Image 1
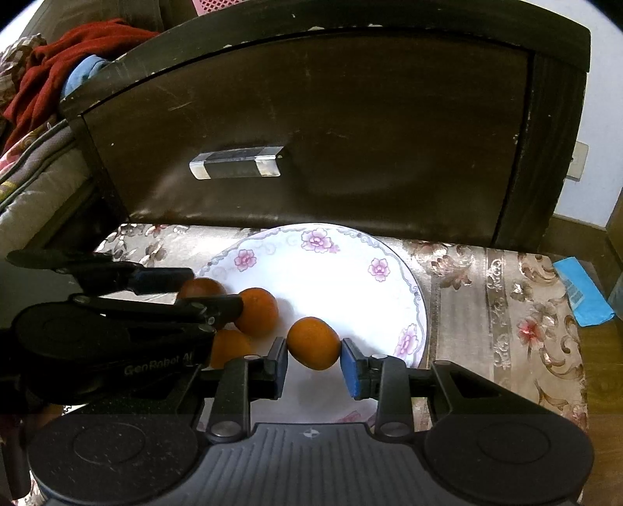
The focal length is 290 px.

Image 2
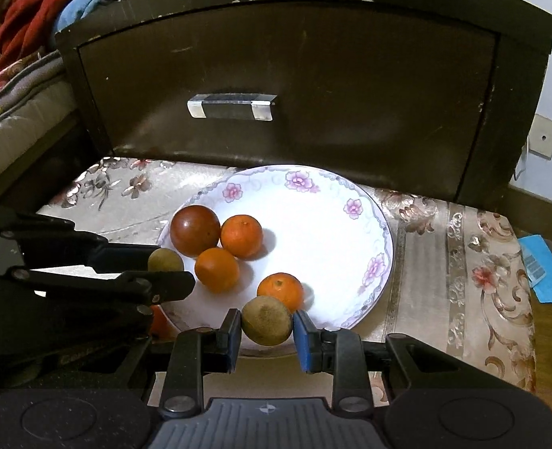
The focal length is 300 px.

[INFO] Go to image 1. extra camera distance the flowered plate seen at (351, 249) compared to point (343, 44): 81 millimeters
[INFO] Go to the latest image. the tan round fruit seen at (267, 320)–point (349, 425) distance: 87 millimeters
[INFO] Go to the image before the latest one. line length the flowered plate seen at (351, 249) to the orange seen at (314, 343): 107 millimeters
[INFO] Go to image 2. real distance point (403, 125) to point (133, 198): 297 millimeters
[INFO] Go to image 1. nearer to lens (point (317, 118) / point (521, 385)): point (521, 385)
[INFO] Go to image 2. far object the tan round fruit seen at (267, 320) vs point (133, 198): point (133, 198)
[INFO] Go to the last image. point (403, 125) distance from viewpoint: 227 millimeters
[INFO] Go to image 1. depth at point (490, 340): 173 millimeters
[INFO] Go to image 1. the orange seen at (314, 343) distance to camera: 133 millimeters
